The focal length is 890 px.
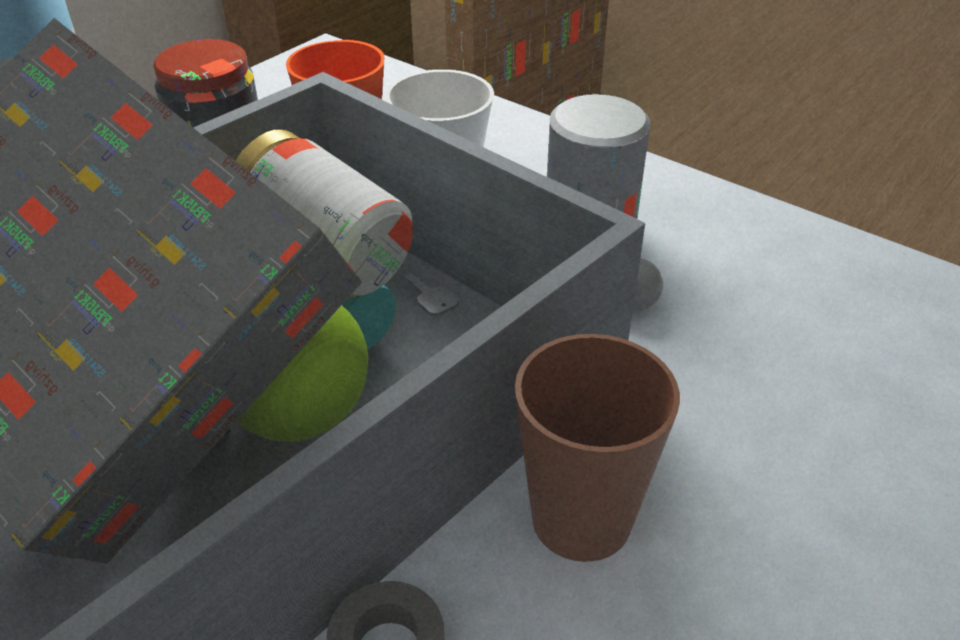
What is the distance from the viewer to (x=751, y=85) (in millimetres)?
2882

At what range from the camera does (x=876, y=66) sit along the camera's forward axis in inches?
117.42

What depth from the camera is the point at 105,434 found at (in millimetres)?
375

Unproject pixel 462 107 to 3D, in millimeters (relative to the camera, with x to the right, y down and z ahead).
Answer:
(-16, -189, 788)

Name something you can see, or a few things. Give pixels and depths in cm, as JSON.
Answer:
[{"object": "box", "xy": [131, 297], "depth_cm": 39.7}]

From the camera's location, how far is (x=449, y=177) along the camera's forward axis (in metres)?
0.622

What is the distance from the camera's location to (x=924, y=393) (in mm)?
591

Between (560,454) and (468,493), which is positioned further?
(468,493)

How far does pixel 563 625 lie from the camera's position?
466 millimetres

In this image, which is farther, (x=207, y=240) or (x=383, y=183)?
(x=383, y=183)

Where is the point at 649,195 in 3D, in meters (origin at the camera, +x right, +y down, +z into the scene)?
(0.147, -0.108, 0.771)

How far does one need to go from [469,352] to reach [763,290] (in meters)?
0.317

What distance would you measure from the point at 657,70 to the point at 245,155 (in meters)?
2.620

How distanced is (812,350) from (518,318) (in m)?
0.264

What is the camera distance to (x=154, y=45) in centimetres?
240.1

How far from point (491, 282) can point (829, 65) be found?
108.04 inches

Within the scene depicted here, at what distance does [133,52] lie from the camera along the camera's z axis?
2360 millimetres

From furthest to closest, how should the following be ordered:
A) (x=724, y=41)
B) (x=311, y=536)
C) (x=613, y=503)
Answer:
(x=724, y=41)
(x=613, y=503)
(x=311, y=536)
